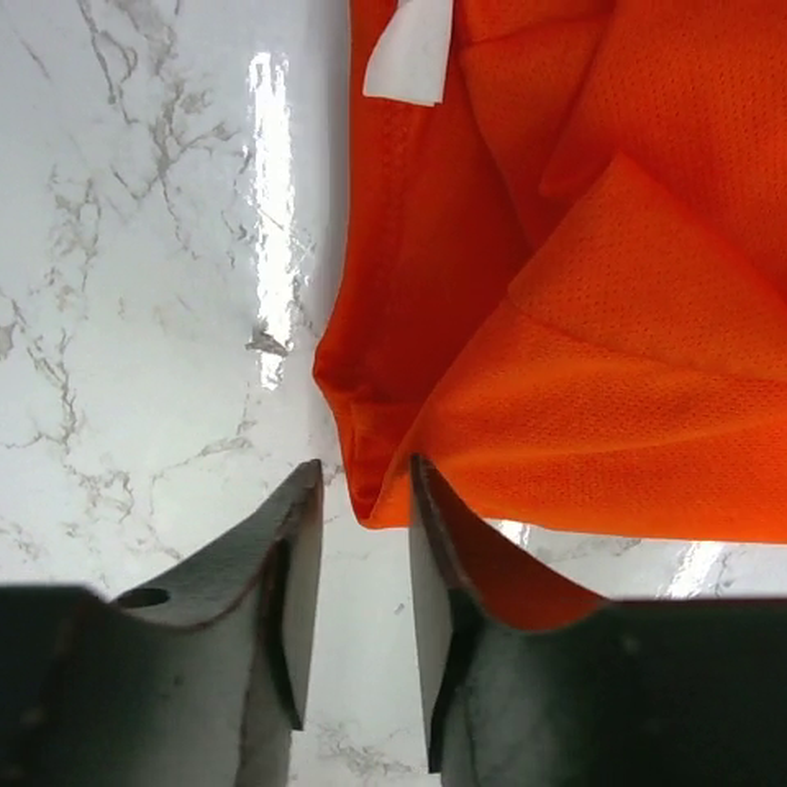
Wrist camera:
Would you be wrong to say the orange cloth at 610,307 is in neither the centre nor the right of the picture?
yes
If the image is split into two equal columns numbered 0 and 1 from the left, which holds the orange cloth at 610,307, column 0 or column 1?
column 1
